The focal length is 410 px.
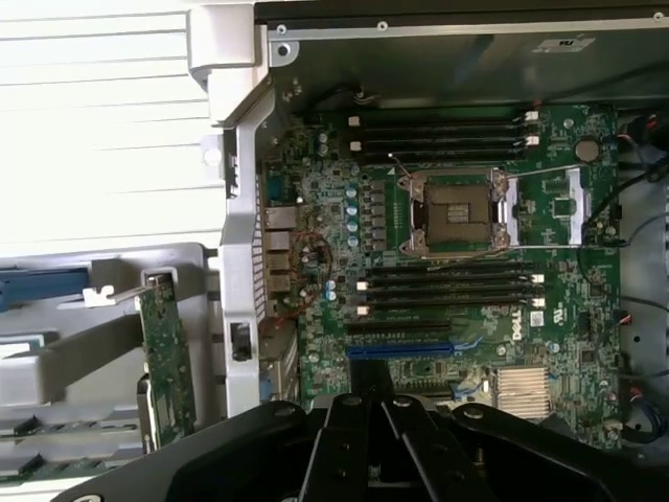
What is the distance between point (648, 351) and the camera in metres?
0.38

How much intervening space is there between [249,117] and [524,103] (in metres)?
0.25

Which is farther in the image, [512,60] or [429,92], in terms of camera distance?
[429,92]

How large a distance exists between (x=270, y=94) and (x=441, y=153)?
0.608 ft

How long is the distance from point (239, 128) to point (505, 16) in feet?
0.48

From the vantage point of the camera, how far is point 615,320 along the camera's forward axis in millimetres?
358

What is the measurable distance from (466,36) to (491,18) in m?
0.01

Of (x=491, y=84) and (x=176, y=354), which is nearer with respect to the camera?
(x=491, y=84)

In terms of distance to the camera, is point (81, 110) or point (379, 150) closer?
point (379, 150)

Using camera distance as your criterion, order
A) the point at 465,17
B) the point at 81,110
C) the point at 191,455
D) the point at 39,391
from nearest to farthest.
the point at 191,455, the point at 465,17, the point at 39,391, the point at 81,110

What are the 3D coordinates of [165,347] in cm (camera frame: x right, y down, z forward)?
(-13.2, 7.2, 32.2)

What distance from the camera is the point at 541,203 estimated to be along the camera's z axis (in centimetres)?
35.7

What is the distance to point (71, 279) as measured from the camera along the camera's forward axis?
0.32m

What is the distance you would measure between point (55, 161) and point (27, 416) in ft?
0.78

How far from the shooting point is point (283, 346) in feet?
0.91

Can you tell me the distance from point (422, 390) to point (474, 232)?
0.15 metres

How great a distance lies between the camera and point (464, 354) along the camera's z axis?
14.27 inches

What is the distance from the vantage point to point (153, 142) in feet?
1.23

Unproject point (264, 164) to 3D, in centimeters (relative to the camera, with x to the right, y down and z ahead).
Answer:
(-5.7, -7.5, 33.9)

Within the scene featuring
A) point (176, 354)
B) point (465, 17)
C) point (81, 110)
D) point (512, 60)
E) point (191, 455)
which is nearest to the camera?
point (191, 455)

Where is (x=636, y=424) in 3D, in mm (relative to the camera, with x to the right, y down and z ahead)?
(273, 152, 367)

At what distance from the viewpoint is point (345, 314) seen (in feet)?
1.18

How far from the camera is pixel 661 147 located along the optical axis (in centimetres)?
36.4
